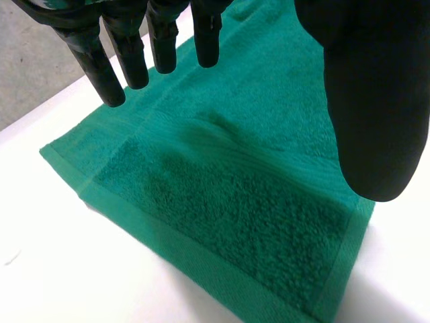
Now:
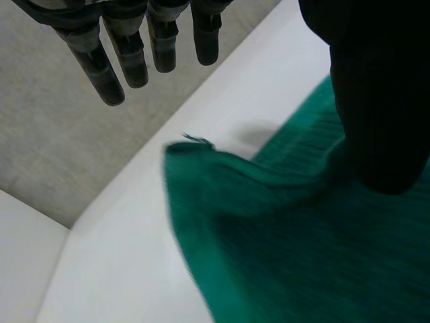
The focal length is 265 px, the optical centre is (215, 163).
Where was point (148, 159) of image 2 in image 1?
[9, 136]
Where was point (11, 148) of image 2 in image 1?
out of view
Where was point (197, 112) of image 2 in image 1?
[56, 107]
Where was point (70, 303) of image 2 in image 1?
out of view
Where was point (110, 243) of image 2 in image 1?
out of view
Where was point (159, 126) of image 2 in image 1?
[28, 110]
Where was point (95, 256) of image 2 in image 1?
out of view
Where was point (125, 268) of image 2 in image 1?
out of view
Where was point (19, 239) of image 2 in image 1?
out of view
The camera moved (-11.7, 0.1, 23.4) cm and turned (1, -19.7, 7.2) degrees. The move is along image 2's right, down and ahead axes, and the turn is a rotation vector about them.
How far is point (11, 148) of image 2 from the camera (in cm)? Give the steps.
Same point in image 1: out of view, so can't triangulate
Estimated depth ~ 48.3 cm
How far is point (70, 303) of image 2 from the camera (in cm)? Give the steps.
Same point in image 1: out of view, so can't triangulate
Estimated depth ~ 28.5 cm
